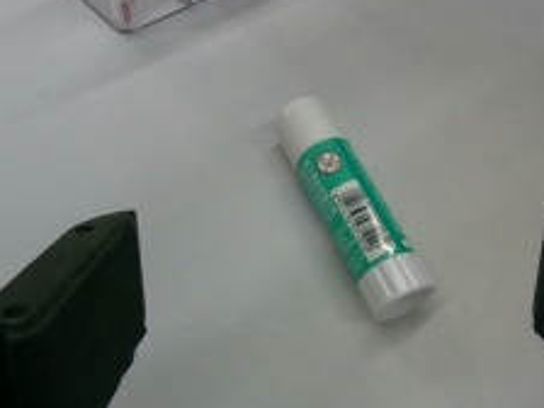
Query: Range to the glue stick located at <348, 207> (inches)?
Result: Looks like 7.7 inches.
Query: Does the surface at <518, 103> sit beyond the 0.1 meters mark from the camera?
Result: yep
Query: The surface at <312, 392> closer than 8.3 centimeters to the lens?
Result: nope
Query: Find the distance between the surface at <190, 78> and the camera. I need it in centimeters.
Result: 26.0 centimeters or so.
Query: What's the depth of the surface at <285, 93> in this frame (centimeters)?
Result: That's 25.9 centimeters.
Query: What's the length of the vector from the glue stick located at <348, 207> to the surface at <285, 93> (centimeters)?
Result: Around 8.8 centimeters.
